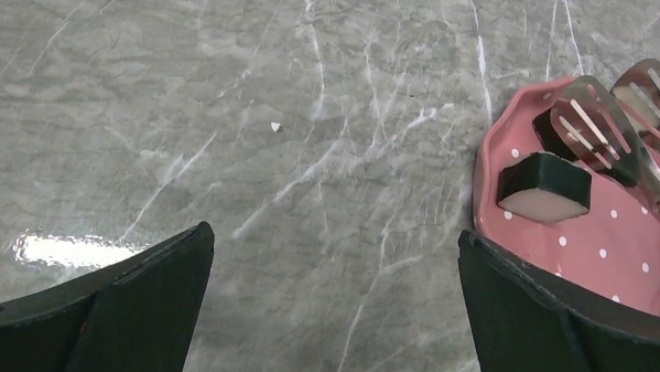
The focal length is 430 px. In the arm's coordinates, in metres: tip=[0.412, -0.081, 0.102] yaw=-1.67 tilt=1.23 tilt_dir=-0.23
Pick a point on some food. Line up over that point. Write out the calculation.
Food: at (544, 189)
Where the gripper would land: (280, 268)
Error right in the image ≈ 0.133 m
Error up in the image ≈ 0.044 m
Image right, in the arm's axes = (cos(yaw), sin(yaw)) = (cos(-1.67), sin(-1.67)) = (-0.099, -0.995)
Image up, in the arm's axes = (-sin(yaw), cos(yaw)) = (0.995, -0.099)
Move = error right × image right + error up × image up = 0.133 × (-0.099, -0.995) + 0.044 × (0.995, -0.099) = (0.031, -0.137) m
New position = tip + move = (0.412, -0.081) + (0.031, -0.137) = (0.443, -0.218) m
Length of the move = √(0.031² + (-0.137)²) = 0.140 m
Lined up to begin with (within 0.02 m)? 0.140 ≥ 0.02, so no
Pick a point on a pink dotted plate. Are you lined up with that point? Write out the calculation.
Pink dotted plate: at (615, 252)
Where the gripper would land: (280, 268)
Error right in the image ≈ 0.231 m
Error up in the image ≈ 0.023 m
Image right, in the arm's axes = (cos(yaw), sin(yaw)) = (cos(-1.67), sin(-1.67)) = (-0.099, -0.995)
Image up, in the arm's axes = (-sin(yaw), cos(yaw)) = (0.995, -0.099)
Move = error right × image right + error up × image up = 0.231 × (-0.099, -0.995) + 0.023 × (0.995, -0.099) = (0.000, -0.232) m
New position = tip + move = (0.412, -0.081) + (0.000, -0.232) = (0.412, -0.313) m
Length of the move = √(0.000² + (-0.232)²) = 0.232 m
Lined up (within 0.02 m)? 0.232 ≥ 0.02, so no
